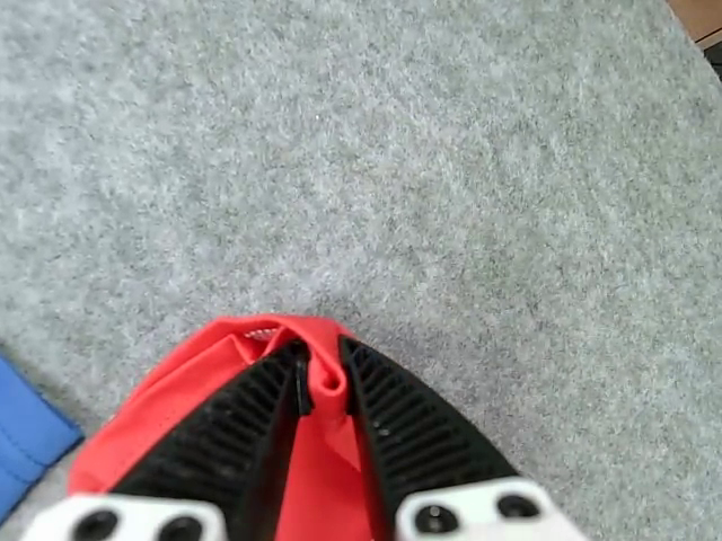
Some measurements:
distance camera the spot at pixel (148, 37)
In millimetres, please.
172
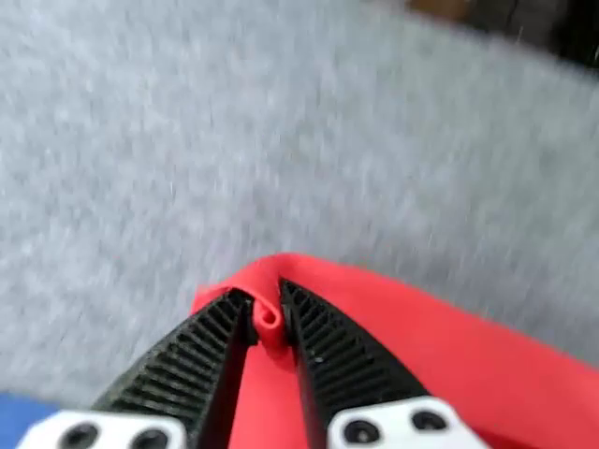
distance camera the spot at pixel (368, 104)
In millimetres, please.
254
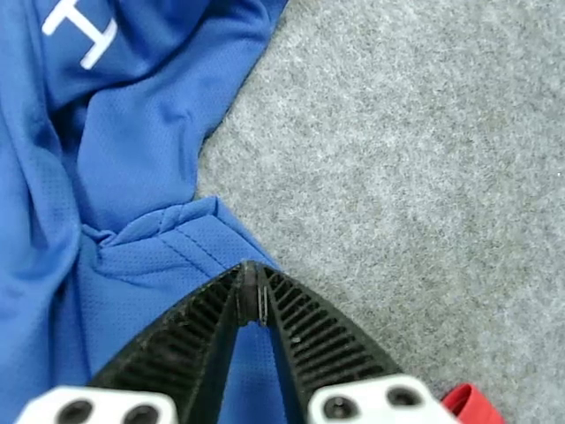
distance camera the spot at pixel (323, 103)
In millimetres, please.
169
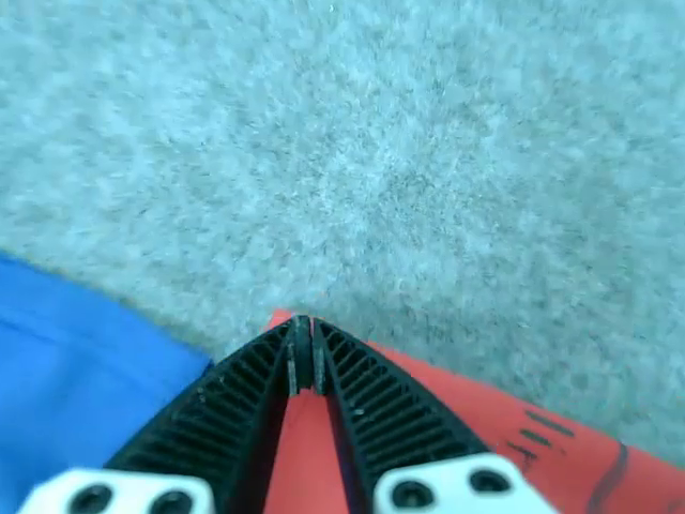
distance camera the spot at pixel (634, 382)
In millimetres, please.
164
